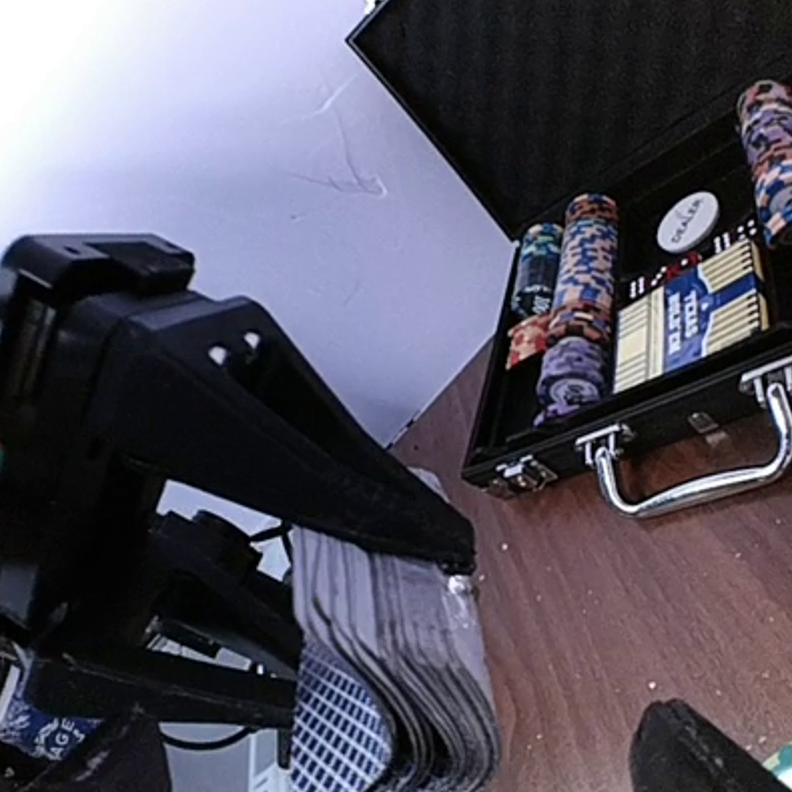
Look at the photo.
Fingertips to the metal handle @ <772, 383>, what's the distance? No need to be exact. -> The metal handle @ <772, 383> is 0.23m away.
